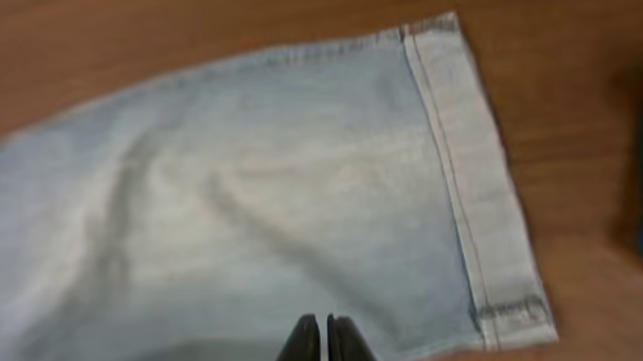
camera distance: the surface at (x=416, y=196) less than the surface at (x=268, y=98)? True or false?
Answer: True.
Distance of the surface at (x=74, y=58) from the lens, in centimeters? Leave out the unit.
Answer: 36.3
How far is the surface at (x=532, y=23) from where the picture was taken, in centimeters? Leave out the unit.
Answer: 25.7
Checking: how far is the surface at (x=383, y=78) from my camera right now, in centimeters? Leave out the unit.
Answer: 27.4
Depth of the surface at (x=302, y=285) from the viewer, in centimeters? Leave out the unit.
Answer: 24.8
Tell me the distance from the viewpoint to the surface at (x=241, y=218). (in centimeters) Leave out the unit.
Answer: 27.2
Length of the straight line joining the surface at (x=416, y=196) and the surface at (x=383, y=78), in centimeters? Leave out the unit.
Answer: 8.4
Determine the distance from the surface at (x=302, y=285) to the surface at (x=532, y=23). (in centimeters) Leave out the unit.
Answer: 21.6
